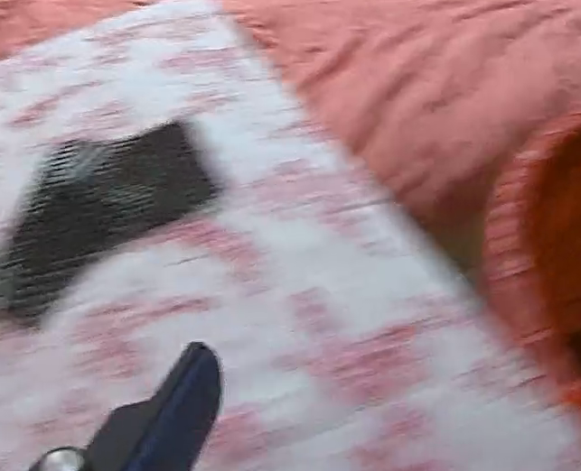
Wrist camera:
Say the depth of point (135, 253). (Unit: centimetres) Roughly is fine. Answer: 23
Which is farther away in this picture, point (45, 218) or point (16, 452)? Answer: point (45, 218)
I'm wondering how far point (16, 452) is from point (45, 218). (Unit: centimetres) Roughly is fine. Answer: 11
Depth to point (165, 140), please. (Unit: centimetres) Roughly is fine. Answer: 28
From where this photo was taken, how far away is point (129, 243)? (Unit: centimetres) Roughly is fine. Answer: 23
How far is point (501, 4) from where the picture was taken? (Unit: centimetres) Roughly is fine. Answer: 92
